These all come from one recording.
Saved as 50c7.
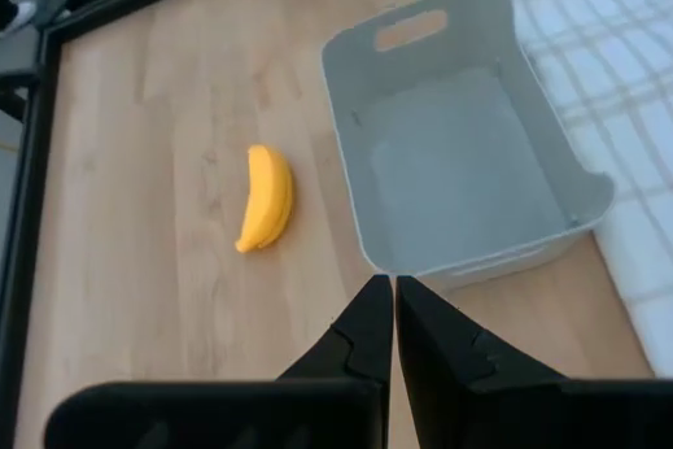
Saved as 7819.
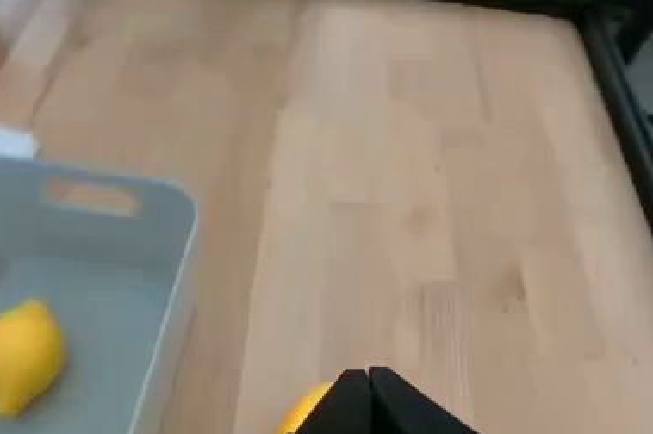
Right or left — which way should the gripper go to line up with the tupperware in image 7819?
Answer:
left
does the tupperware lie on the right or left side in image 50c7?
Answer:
right
